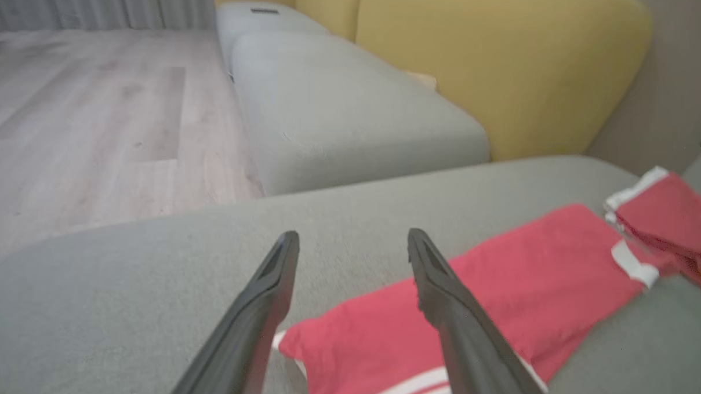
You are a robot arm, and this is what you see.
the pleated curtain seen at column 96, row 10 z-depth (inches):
100.8
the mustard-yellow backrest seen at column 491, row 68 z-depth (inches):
30.4
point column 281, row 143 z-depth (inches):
23.7
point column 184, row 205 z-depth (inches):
34.2
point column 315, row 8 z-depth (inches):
75.4
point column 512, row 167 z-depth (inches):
20.8
